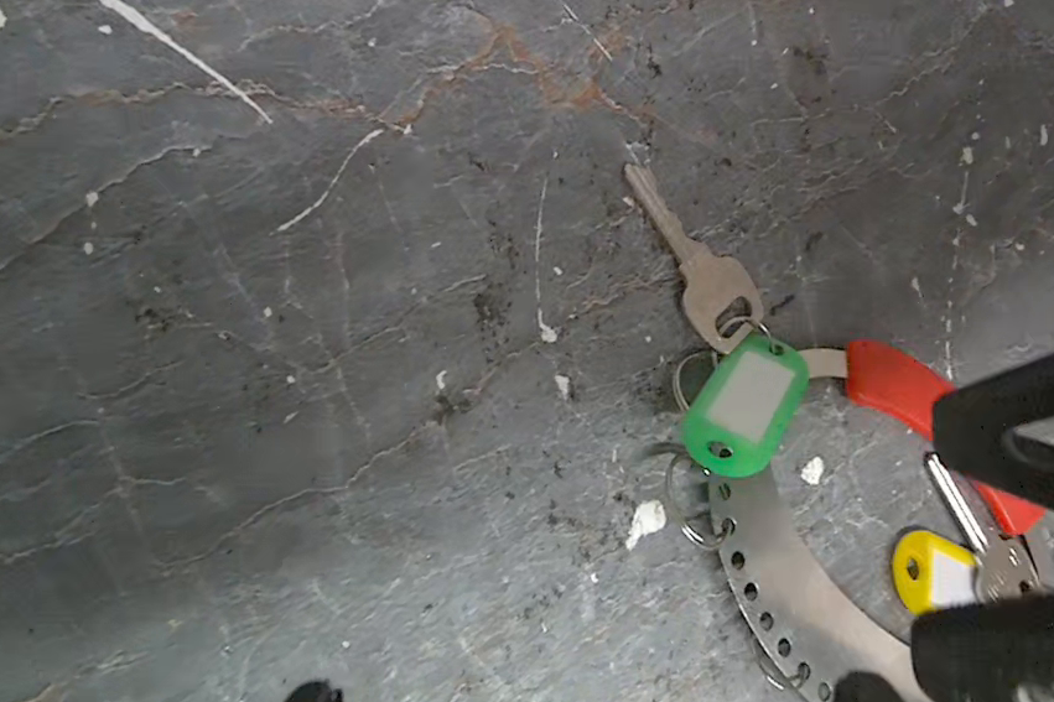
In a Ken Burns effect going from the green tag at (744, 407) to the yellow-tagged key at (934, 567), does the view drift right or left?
right
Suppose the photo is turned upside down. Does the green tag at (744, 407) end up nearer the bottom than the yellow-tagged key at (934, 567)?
yes
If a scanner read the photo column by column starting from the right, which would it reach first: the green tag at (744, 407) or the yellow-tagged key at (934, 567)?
the yellow-tagged key
